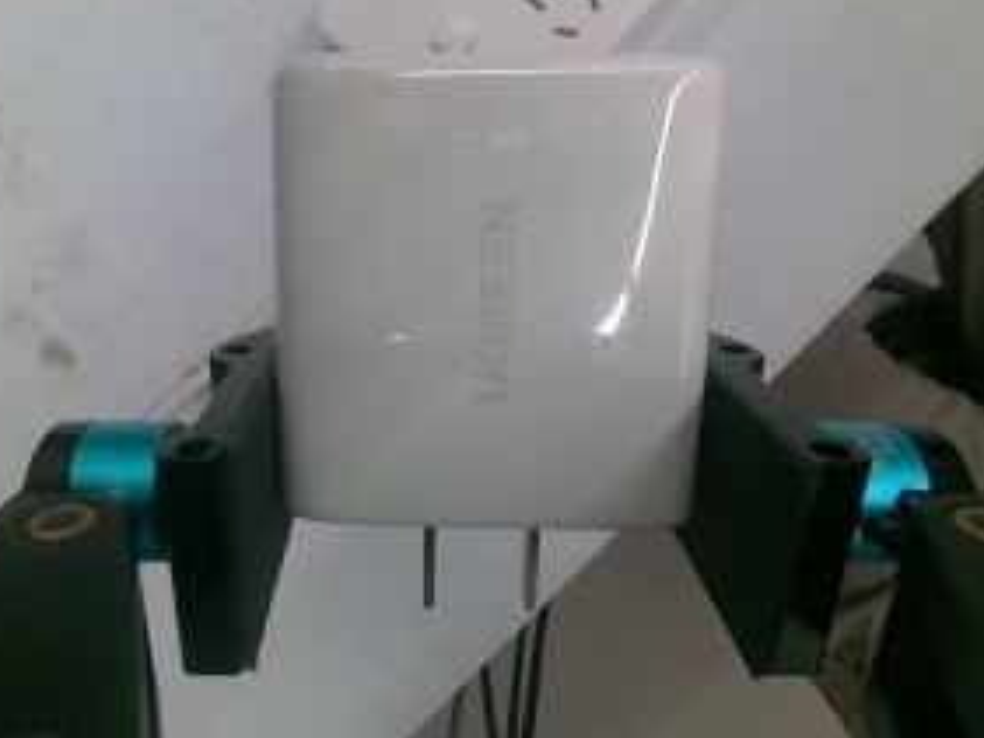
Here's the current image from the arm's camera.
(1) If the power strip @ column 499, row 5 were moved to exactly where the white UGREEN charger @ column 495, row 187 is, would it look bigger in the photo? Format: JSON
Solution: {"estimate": "yes"}
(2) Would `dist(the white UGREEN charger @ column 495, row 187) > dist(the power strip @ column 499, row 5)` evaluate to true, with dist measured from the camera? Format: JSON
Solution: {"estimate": "no"}
